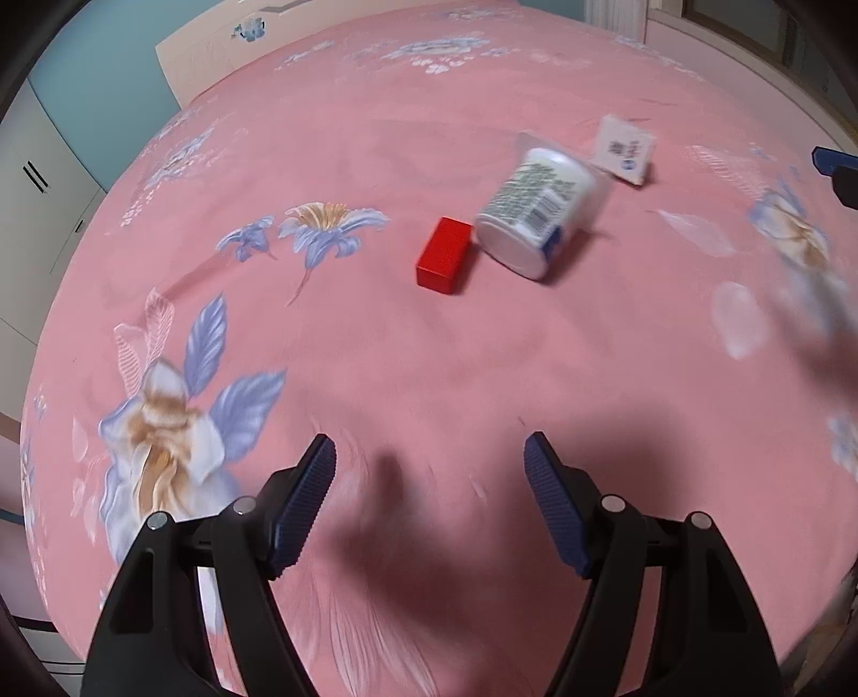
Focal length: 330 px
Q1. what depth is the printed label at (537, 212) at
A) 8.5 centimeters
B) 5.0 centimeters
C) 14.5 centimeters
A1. C)

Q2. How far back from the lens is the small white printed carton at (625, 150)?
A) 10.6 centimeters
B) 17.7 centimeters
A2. B)

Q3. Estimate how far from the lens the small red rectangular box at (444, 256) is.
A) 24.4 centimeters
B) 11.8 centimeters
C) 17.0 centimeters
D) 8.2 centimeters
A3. C)

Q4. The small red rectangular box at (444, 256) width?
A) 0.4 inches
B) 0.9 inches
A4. B)

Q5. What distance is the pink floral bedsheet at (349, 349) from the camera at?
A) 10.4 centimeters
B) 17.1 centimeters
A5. B)

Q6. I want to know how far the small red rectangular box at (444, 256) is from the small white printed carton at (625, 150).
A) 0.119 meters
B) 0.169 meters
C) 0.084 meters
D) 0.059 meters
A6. B)

